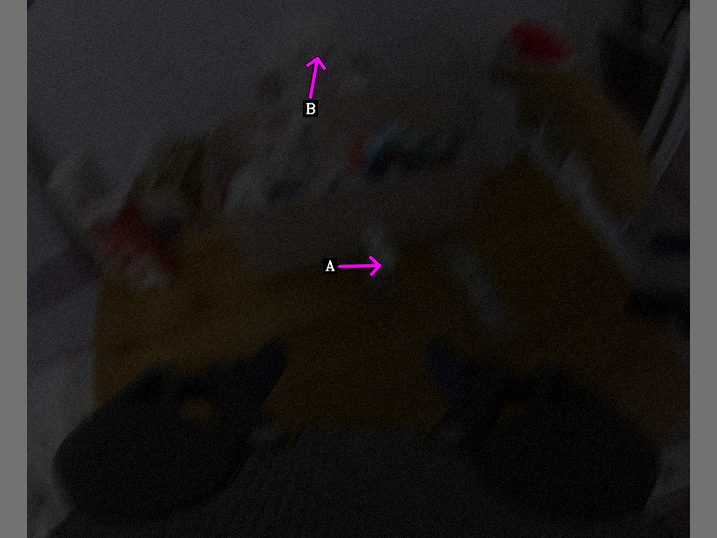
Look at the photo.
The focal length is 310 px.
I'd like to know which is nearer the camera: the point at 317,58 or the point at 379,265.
the point at 379,265
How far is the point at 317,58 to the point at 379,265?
307 mm
